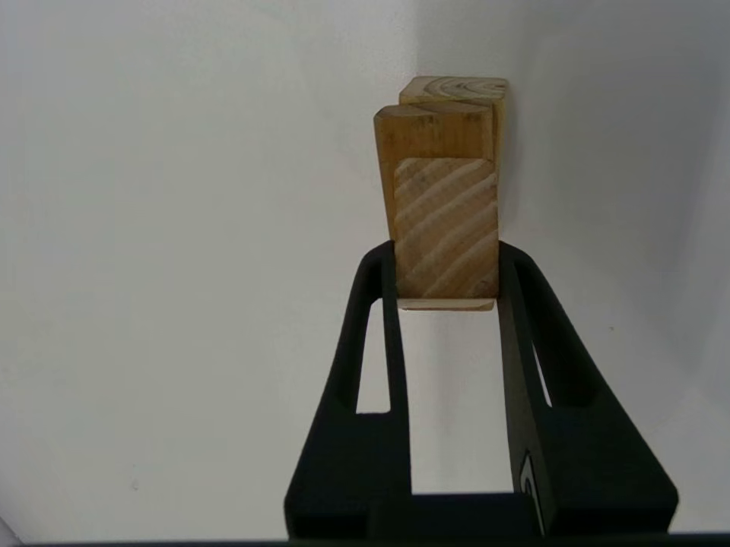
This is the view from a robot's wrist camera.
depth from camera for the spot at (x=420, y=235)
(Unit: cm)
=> 11.7 centimeters
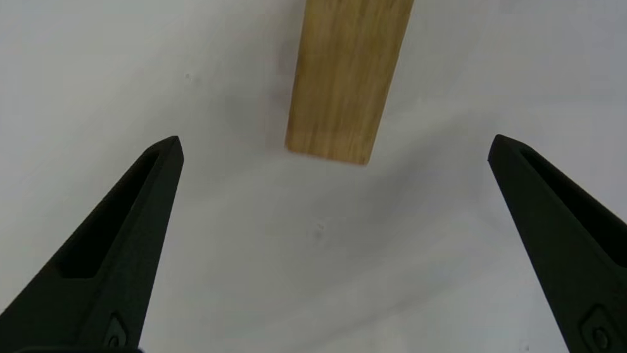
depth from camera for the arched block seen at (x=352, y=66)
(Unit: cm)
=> 12.1 centimeters
